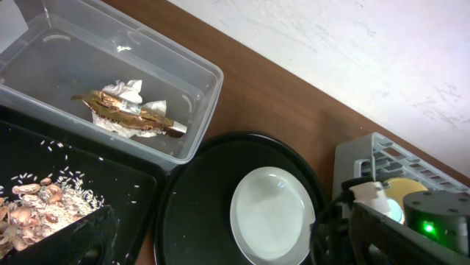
With 500 millimeters more along my pointing direction, would I still be short of the white tissue at column 126, row 91?
Answer: nope
what depth is the black tray at column 113, row 174 at
Answer: Its depth is about 374 millimeters.
From the wrist camera view, is the black tray at column 113, row 174 on the gripper's left side?
Answer: yep
Moving forward 100 millimeters along where it's aimed, does the hand stay short of the golden-brown wrapper?
Answer: yep
